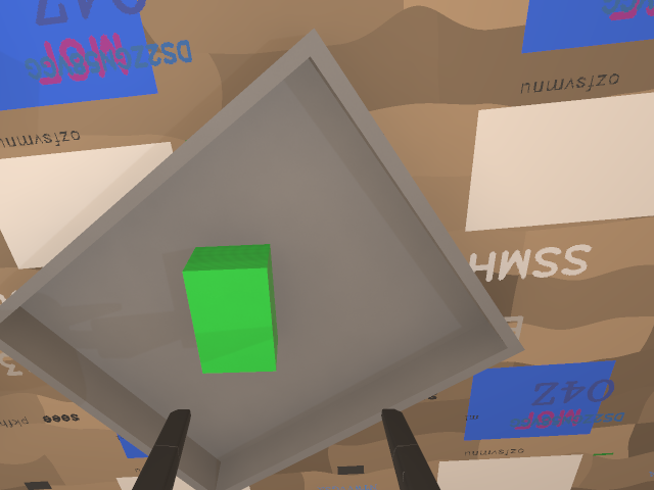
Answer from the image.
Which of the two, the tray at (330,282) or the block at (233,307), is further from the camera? The tray.
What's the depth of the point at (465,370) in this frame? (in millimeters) 210 millimeters.
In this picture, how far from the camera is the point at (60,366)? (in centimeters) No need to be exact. 20 centimeters.
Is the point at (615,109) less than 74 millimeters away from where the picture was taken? No.
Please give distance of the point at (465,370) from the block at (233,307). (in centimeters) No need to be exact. 13 centimeters.
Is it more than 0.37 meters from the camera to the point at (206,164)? No.
